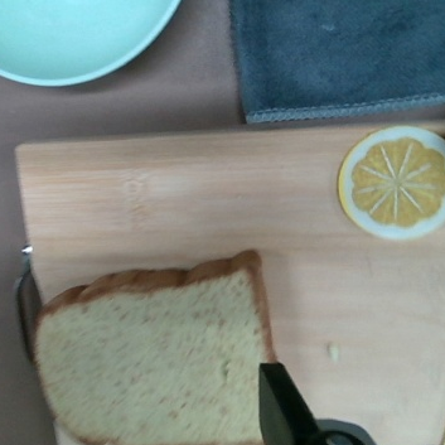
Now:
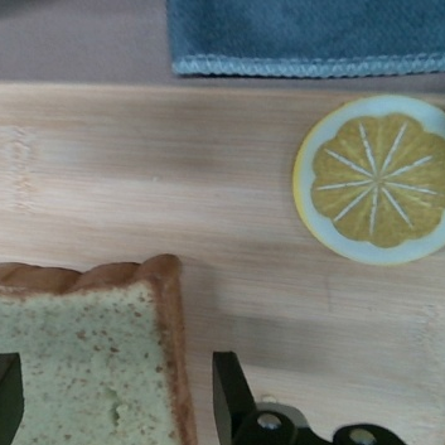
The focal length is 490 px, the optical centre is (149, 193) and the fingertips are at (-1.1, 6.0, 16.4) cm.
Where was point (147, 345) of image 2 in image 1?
[247, 315]
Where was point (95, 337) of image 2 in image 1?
[207, 315]
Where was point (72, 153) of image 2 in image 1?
[175, 184]
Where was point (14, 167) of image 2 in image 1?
[131, 198]
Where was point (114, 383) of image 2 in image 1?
[223, 347]
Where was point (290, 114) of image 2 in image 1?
[332, 143]
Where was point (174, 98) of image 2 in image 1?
[250, 140]
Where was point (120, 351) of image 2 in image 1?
[227, 322]
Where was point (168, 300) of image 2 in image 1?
[260, 281]
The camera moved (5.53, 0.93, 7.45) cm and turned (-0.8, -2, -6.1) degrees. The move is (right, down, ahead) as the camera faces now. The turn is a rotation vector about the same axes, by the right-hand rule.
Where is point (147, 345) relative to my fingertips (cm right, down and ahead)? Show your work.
Match in image 1: (247, 315)
Lens distortion: small
Corrected for the turn = (247, 315) rotated by (0.8, 2, 6.1) degrees = (251, 319)
Shift in x = 251 - 147 = 104 px
Pixels from centre = 251 - 149 = 102 px
Depth = (focal length * move right - pixels from centre * move ahead) / shift = (490 * 5.53 - 102 * 7.45) / 104 = (2709.7 - 759.9) / 104 = 1949.8 / 104 = 18.7 cm
Right of the camera = (x - centre x) * depth / focal length = (147 - 149) * 18.7 / 490 = -0.1 cm
Down from the camera = (y - centre y) * depth / focal length = (345 - 193) * 18.7 / 490 = 5.8 cm
From the fingertips = (right, down, depth) - fingertips = (-0.1, 5.8, 18.7) - (-1.1, 6.0, 16.4) = (1.0, -0.2, 2.3) cm
Is that point where the fingertips would close? no
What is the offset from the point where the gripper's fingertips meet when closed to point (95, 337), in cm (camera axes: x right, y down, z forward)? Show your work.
Match in image 1: (207, 315)
Lens distortion: small
Corrected for the turn = (207, 315) rotated by (0.8, 2, 6.1) degrees = (211, 315)
Shift in x = 211 - 95 = 116 px
Pixels from centre = 211 - 149 = 62 px
Depth = (focal length * move right - pixels from centre * move ahead) / shift = (490 * 5.53 - 62 * 7.45) / 116 = (2709.7 - 461.9) / 116 = 2247.8 / 116 = 19.4 cm
Right of the camera = (x - centre x) * depth / focal length = (95 - 149) * 19.4 / 490 = -2.1 cm
Down from the camera = (y - centre y) * depth / focal length = (337 - 193) * 19.4 / 490 = 5.7 cm
From the fingertips = (right, down, depth) - fingertips = (-2.1, 5.7, 19.4) - (-1.1, 6.0, 16.4) = (-1.0, -0.3, 3.0) cm
Is that point where the fingertips would close? no
